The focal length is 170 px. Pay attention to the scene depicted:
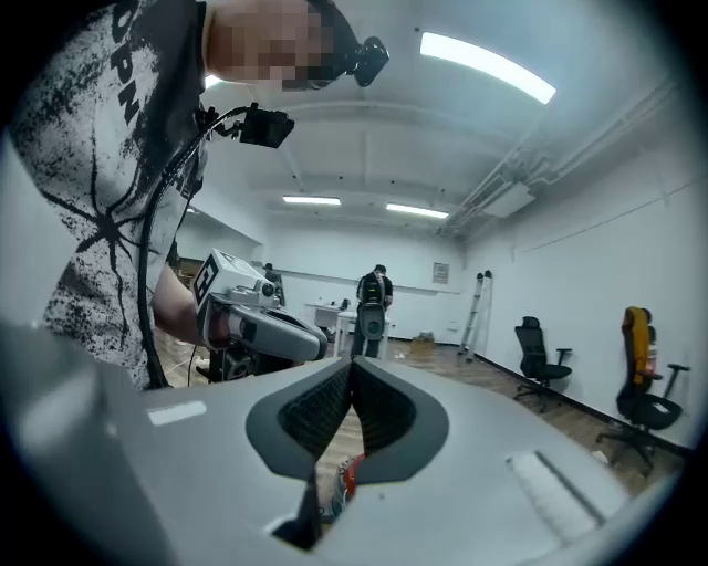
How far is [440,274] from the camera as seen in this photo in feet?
15.830

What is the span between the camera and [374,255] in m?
4.911

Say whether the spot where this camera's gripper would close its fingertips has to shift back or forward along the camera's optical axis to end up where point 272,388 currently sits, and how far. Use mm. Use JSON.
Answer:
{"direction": "back", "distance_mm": 46}

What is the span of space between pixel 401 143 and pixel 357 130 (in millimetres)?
747

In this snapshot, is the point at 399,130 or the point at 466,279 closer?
the point at 399,130

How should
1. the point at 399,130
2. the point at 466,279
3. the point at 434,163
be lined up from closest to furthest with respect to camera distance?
the point at 399,130, the point at 434,163, the point at 466,279

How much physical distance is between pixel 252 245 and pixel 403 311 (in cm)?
516.4

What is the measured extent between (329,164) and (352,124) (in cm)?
98.3

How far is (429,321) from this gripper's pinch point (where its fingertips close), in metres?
5.237

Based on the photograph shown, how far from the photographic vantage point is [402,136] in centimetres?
219.8

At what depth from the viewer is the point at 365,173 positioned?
311.4 centimetres

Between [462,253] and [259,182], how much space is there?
617.1cm

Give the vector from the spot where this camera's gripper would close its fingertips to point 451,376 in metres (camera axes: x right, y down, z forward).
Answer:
(1.981, 1.993, 2.744)

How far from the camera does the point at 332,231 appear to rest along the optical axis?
4.970 metres

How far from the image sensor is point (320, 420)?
7.1cm

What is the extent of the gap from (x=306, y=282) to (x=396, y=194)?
335.3 centimetres

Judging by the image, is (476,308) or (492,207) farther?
(476,308)

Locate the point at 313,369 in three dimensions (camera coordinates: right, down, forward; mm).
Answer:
(-24, 53, 86)

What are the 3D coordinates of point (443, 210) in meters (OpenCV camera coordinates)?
(2.222, -1.675, 3.805)

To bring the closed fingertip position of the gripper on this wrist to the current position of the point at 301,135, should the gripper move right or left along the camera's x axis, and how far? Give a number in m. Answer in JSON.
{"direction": "left", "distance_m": 0.917}

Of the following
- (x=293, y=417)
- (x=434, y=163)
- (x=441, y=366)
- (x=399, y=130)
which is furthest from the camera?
(x=441, y=366)

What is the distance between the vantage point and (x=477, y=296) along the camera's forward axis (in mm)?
3887

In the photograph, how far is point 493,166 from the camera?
2233 millimetres

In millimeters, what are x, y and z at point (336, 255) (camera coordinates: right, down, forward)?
(-544, -611, 4878)

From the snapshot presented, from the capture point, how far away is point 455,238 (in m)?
4.925

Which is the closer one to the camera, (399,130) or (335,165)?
(399,130)

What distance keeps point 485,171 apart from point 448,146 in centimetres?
98.3
